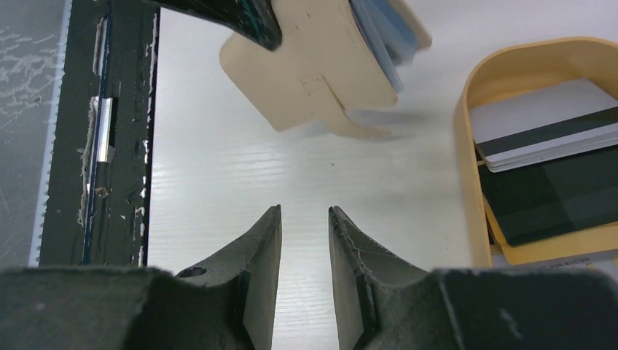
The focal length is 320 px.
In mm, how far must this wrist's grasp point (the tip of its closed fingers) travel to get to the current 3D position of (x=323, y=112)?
77

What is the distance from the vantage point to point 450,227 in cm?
22.6

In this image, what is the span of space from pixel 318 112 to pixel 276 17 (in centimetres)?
6.2

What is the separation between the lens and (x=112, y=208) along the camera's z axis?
0.297 m

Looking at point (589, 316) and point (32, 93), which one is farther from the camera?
point (32, 93)

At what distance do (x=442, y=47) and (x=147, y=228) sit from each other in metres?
0.300

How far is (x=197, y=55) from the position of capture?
1.032ft

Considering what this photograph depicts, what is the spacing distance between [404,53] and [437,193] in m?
0.108

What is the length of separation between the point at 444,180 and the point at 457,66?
0.307 ft

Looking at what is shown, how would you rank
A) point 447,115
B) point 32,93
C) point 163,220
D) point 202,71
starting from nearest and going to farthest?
1. point 447,115
2. point 163,220
3. point 202,71
4. point 32,93

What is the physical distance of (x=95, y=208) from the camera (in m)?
0.301

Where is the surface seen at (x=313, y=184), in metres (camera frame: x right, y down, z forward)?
(0.005, 0.007, 0.257)

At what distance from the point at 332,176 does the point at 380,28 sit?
0.123m

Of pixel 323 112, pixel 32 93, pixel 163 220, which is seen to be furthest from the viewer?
pixel 32 93

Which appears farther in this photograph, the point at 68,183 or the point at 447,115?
the point at 68,183

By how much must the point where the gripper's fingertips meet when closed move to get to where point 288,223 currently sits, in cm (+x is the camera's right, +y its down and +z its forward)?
(-1.3, 2.1, 10.6)

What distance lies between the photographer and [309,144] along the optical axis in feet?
0.871

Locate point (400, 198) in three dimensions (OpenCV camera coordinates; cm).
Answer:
(7.0, 1.7, 23.9)

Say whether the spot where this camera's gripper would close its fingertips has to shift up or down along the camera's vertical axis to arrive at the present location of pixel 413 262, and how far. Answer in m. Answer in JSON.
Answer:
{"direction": "down", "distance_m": 0.045}

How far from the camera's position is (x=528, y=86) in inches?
8.89

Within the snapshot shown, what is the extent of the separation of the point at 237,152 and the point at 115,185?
0.424 ft

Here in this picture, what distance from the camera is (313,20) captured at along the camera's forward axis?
151 mm

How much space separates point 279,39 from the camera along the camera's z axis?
0.171 m

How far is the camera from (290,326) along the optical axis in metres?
0.238

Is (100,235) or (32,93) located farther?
(32,93)

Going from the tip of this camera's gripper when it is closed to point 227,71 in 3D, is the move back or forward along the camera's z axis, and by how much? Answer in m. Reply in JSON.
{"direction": "forward", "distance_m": 0.048}

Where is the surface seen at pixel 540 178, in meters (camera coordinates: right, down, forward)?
(0.144, 0.001, 0.193)
